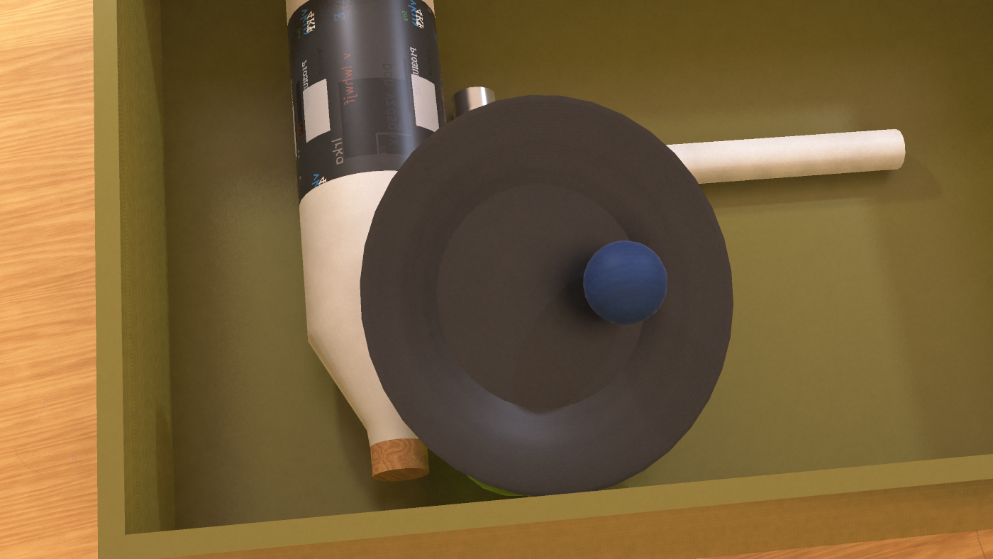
dist the bottle at (346, 172) to the point at (500, 519) (millimetres)?
229 millimeters
Which of the point at (63, 20) and the ball at (625, 282) is at the front, depth-wise?
the ball at (625, 282)
How far do you reckon the point at (689, 150) is from the ball at (625, 282) (millimetres)?
178 millimeters
From where this photo was taken, how far away is the bottle at (346, 172) (millimetres)?
720 millimeters
